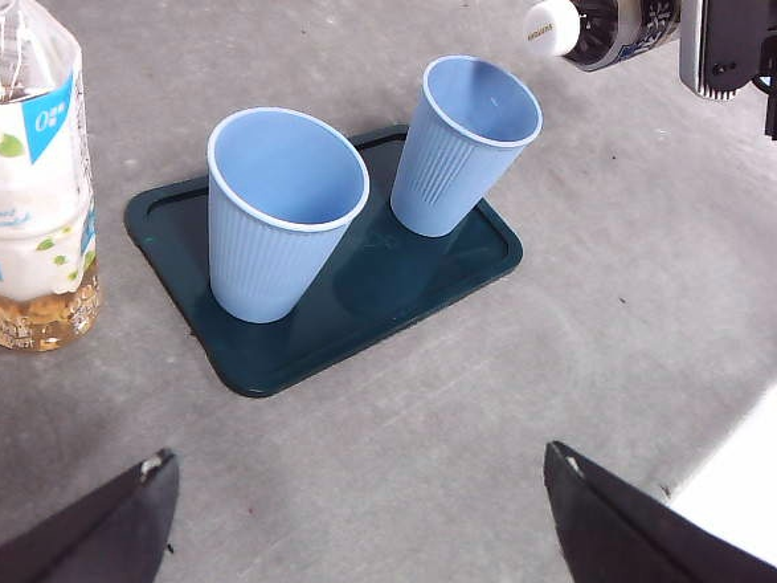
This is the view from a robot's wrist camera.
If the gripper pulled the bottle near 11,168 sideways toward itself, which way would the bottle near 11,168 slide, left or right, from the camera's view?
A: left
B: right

B

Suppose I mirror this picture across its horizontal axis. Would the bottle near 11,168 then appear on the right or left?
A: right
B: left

B

